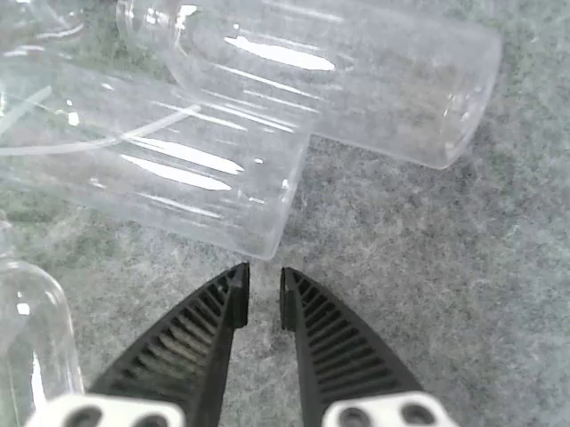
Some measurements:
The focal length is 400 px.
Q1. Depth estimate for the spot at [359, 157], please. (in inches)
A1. 5.9 in

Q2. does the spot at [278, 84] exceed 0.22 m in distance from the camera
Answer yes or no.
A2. No

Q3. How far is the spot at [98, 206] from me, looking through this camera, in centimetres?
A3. 14.5 cm

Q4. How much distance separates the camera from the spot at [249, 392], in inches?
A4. 5.4 in

